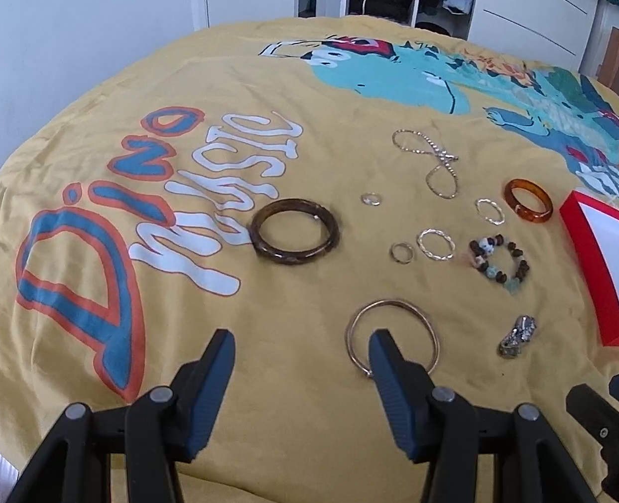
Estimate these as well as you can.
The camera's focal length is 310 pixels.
1. Please determine whether the surface at (x=63, y=405) is closer to the camera than the surface at (x=261, y=275).
yes
2. What's the depth to the surface at (x=350, y=386)? Give it in centimeters.
approx. 18.3 centimeters
3. How far is the surface at (x=131, y=20) from where the picture was taken? Give it in centimeters.
approx. 118.9 centimeters
4. What's the distance to the surface at (x=343, y=92) from the camera position? Give it in centimeters.
approx. 45.8 centimeters
